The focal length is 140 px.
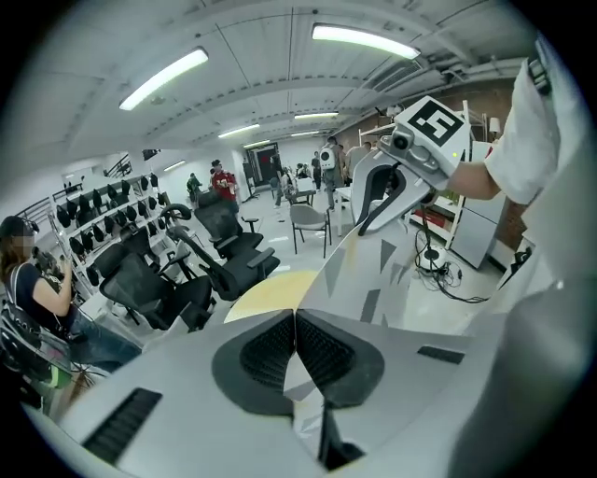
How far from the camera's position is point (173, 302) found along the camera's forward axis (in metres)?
0.965

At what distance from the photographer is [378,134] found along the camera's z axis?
9.918 feet

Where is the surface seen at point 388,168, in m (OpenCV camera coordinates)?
(0.116, -0.090, 0.148)

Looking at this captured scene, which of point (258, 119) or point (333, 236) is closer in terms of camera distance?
point (333, 236)

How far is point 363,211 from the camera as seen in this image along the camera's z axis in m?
0.154

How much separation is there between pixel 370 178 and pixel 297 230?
2.605 meters

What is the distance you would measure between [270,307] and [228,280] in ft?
1.764

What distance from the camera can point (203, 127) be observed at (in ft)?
9.416

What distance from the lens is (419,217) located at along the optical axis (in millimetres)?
2136

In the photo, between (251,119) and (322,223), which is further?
(251,119)

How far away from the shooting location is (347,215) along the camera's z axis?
3019 mm

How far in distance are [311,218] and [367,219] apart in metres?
1.493

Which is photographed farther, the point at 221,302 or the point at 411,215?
the point at 411,215

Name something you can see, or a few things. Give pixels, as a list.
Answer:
- fabric [367, 271]

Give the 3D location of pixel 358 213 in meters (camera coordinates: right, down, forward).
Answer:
(0.072, -0.031, 0.154)

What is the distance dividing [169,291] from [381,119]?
4820mm

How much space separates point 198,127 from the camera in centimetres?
272.6

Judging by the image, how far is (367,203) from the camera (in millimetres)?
155
